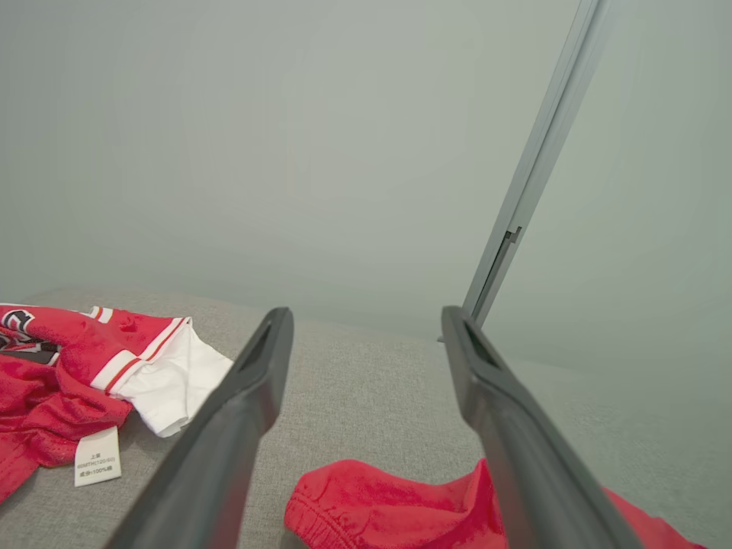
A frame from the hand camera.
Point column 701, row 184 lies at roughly 27.8 in from the camera.
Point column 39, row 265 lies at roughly 28.2 in from the camera.
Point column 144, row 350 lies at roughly 13.3 in from the camera.
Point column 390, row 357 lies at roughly 17.3 in from the camera.
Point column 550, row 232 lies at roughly 29.3 in from the camera.
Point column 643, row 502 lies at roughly 12.3 in from the camera.
